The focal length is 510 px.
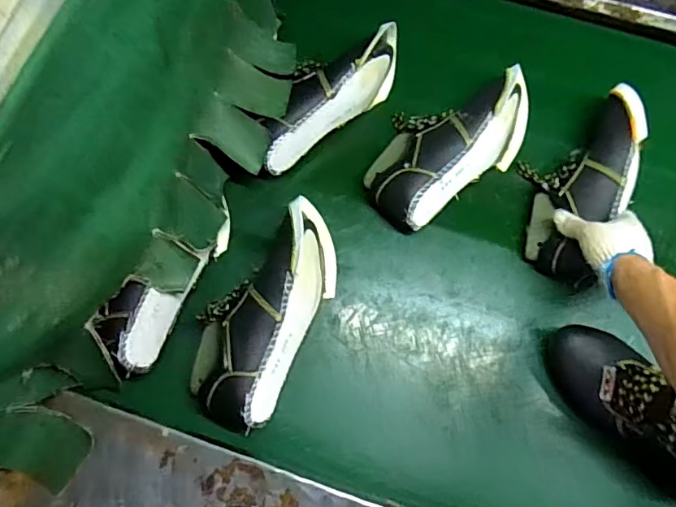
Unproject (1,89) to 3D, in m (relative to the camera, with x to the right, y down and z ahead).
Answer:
(-0.278, -0.135, 0.437)

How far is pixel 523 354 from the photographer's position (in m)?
0.691

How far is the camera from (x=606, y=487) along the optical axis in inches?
24.66

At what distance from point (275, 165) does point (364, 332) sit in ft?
0.864

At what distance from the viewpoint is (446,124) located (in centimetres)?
71.3

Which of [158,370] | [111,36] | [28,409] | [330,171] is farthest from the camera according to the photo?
[330,171]

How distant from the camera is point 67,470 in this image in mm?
618

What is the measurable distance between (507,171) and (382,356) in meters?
0.333

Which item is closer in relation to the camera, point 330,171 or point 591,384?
point 591,384

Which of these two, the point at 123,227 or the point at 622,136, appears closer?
the point at 123,227

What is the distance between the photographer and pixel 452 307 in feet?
2.324

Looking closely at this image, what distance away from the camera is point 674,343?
422 millimetres

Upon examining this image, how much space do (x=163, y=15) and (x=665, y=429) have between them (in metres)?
0.716

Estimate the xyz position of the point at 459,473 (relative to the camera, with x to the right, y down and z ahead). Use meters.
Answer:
(0.155, 0.280, 0.646)

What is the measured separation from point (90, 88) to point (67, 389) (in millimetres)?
365

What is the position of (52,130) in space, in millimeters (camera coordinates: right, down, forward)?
(-272, -118, 502)

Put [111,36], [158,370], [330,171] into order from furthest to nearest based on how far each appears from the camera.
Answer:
[330,171]
[158,370]
[111,36]

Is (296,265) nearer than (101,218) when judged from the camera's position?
No

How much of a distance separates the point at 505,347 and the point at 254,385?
0.340m

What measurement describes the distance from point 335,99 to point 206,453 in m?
0.484

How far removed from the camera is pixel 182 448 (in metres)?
0.618

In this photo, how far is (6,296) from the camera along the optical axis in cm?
50.4

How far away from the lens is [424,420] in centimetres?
66.7
